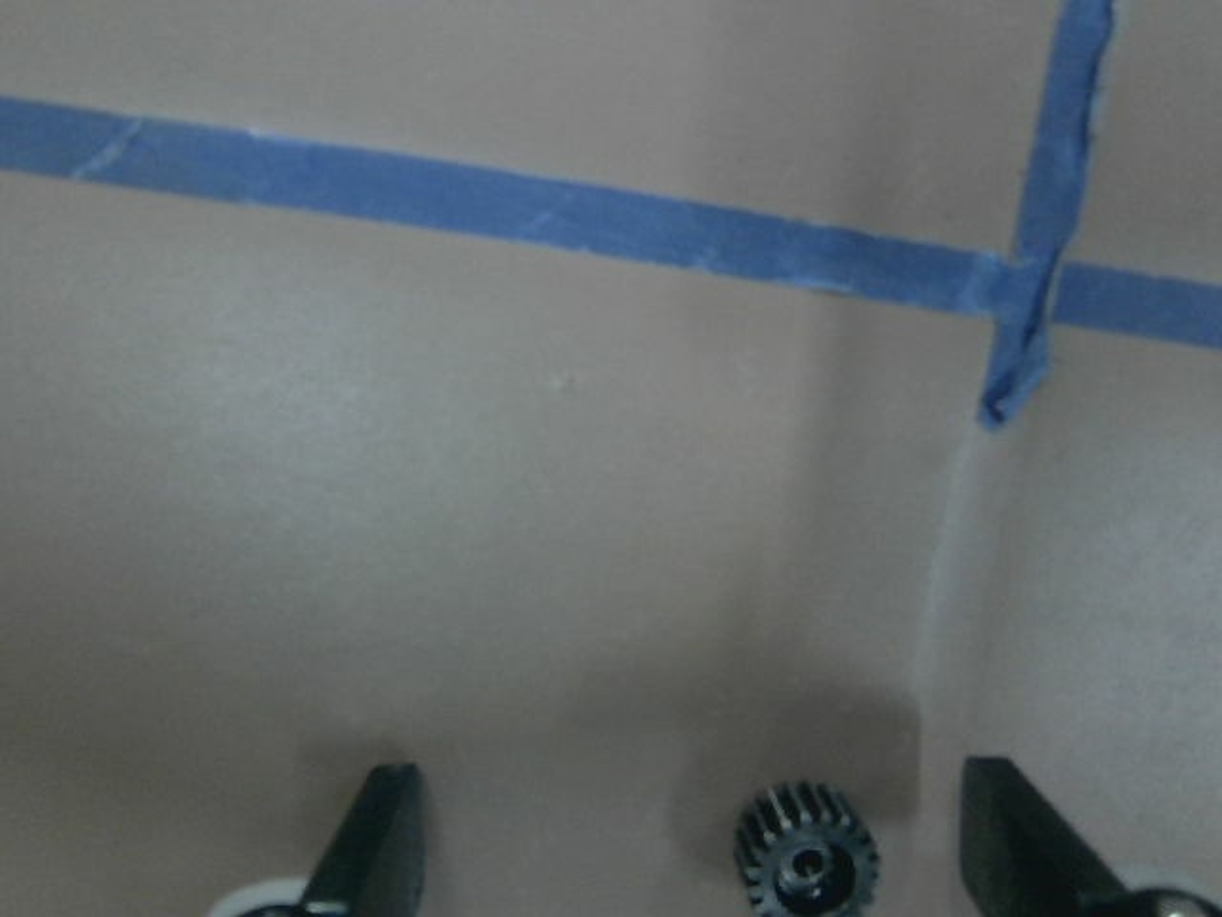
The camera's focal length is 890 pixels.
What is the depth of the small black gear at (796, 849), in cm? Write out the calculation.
Physical size ≈ 2.2 cm
Endpoints: (736, 849), (875, 849)
Size in pixels = 875 - 736 = 139 px
Depth = focal length · physical size / size in pixels = 890 · 2.2 / 139 = 14.1 cm
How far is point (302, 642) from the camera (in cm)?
13.9
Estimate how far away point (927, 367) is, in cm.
14.0
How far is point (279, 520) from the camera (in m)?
0.136
